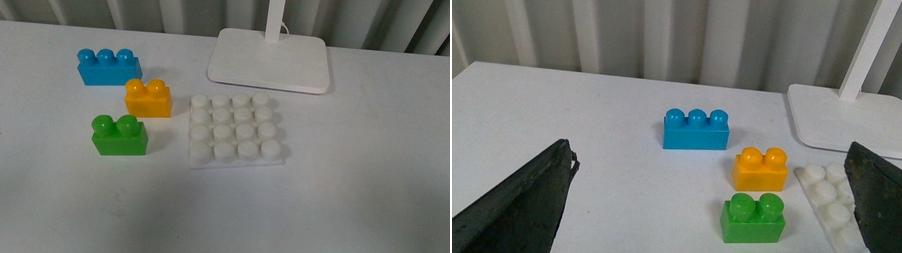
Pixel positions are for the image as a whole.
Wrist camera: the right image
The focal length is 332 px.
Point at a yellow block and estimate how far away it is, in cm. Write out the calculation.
Position in the image: (762, 169)
Edge pixels: (733, 169), (787, 169)
Size in the image = 787 − 733 = 54 px
Real size ≈ 6.9 cm
Distance from the camera = focal length × real size / size in the image = 332 × 6.9 / 54 = 42.4 cm
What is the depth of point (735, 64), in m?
0.685
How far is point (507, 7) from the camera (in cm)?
67.6
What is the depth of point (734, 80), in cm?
70.8
